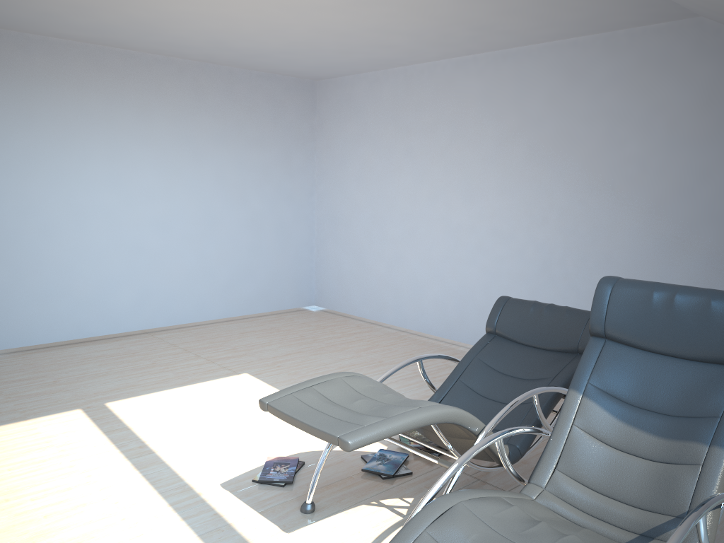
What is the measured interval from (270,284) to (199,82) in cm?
252

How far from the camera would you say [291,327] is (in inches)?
284

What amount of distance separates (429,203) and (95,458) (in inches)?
166

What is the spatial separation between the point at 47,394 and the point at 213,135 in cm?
344

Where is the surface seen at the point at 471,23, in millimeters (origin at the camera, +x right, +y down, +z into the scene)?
(875, -1973, 4991)

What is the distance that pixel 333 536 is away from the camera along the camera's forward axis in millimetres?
2957

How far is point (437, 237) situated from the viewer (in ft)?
21.9

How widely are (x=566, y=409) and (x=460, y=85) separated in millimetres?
4355

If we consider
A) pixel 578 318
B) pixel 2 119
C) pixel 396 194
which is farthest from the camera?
pixel 396 194

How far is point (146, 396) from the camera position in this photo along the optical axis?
15.7 ft

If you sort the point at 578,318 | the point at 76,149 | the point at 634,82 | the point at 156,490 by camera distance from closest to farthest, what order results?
the point at 156,490
the point at 578,318
the point at 634,82
the point at 76,149

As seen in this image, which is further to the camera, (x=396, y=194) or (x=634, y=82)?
(x=396, y=194)

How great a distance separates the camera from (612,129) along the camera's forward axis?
5.19m

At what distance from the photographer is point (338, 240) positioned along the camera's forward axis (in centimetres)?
788

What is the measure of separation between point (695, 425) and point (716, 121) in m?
3.09

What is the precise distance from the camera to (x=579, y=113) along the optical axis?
212 inches

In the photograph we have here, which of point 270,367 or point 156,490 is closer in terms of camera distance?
point 156,490

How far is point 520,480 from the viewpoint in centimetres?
265

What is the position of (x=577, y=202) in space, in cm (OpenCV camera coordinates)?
(188, -60, 547)

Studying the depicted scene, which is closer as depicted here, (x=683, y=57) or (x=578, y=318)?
(x=578, y=318)

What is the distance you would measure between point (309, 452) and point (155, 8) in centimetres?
347

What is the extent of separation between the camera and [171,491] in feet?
11.0

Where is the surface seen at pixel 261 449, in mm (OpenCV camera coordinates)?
(-623, 1107, 3904)
